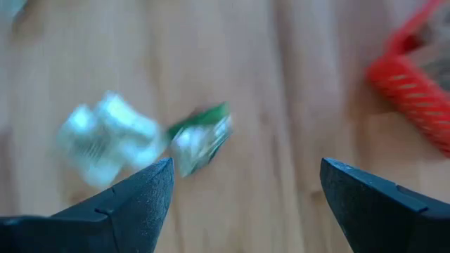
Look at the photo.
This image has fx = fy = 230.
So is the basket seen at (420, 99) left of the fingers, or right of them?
Right
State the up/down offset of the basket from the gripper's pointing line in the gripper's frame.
Up by 2.6 centimeters
